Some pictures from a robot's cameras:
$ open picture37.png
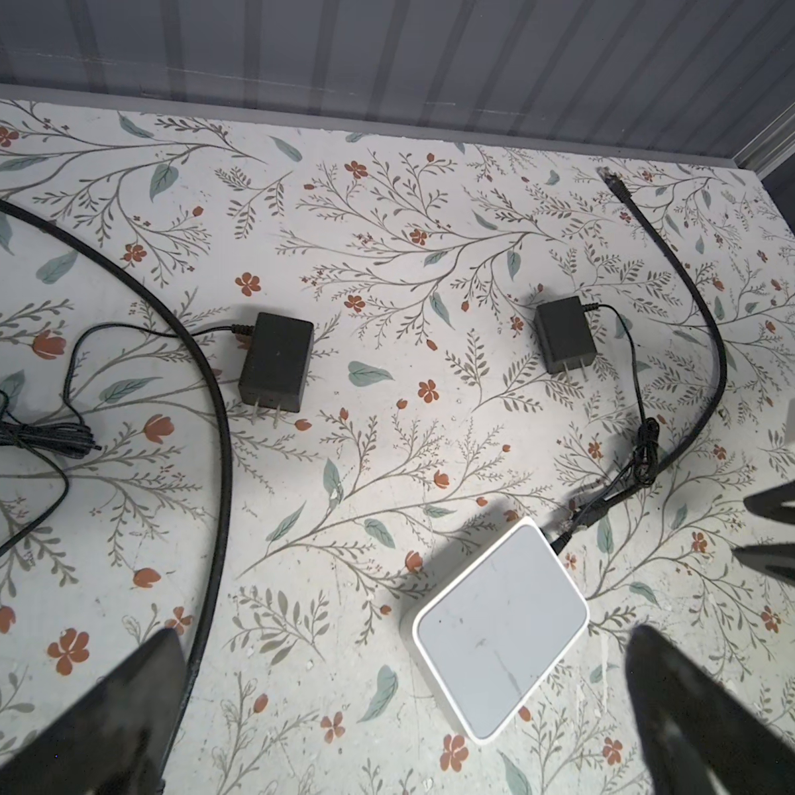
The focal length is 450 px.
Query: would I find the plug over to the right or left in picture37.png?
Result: right
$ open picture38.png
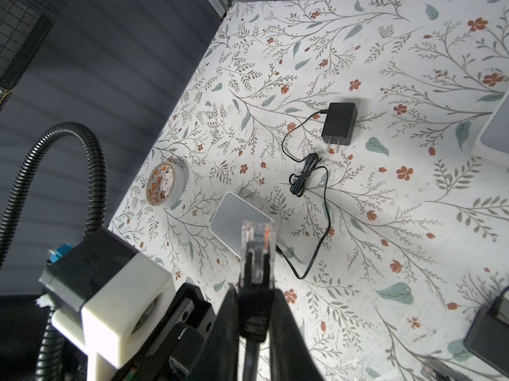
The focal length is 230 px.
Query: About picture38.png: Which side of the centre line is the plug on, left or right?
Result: right
